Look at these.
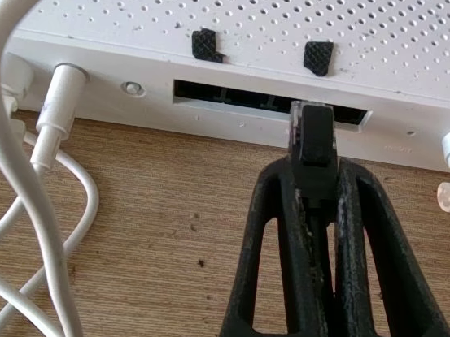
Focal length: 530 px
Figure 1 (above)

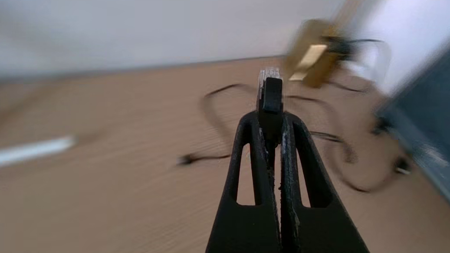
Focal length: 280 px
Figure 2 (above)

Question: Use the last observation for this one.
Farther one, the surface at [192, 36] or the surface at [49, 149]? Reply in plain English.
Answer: The surface at [192, 36] is farther.

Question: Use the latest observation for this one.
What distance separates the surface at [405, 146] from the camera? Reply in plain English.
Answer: I'd say 0.614 m.

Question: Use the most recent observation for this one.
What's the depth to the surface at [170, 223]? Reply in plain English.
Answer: Maybe 0.369 m.

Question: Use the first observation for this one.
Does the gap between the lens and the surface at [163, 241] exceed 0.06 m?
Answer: yes

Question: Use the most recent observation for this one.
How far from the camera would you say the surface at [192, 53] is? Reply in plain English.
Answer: The surface at [192, 53] sits about 0.556 m away.

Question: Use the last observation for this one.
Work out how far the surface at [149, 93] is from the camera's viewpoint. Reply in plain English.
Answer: Somewhere near 0.498 m.

